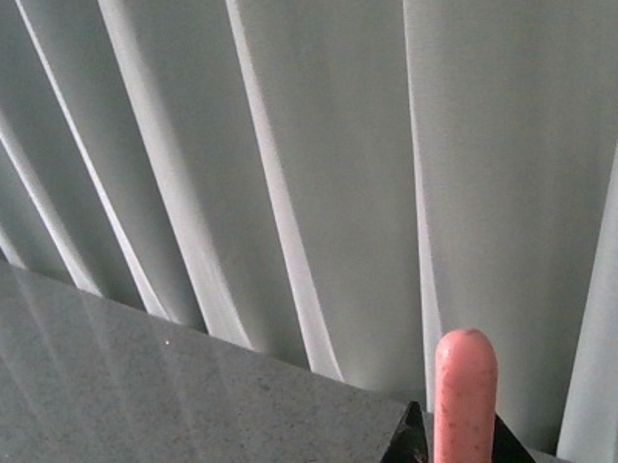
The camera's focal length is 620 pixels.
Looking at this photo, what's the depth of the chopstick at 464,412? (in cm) Approximately 7.5 centimeters.
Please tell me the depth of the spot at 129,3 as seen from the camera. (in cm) Approximately 51.0 centimeters.
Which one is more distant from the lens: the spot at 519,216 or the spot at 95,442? The spot at 95,442.
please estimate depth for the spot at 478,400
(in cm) Approximately 7.4 centimeters.
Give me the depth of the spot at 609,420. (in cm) Approximately 41.9 centimeters.
